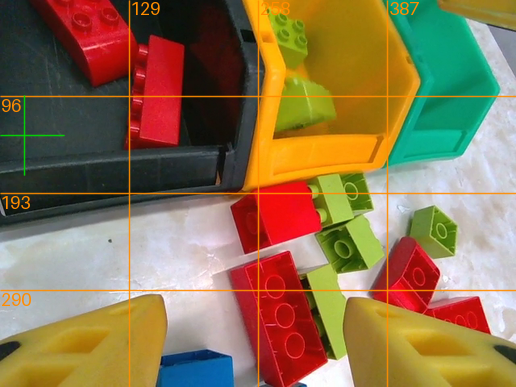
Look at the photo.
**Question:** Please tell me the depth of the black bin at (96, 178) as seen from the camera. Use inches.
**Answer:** 5.2

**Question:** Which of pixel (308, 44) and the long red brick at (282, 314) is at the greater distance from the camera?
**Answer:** pixel (308, 44)

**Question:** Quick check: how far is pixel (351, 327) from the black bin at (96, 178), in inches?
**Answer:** 4.4

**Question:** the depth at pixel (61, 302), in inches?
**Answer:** 5.7

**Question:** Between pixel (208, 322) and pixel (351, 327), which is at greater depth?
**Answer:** pixel (208, 322)

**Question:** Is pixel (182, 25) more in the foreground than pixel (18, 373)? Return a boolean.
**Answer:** False

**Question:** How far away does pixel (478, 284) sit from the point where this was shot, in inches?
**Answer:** 11.7

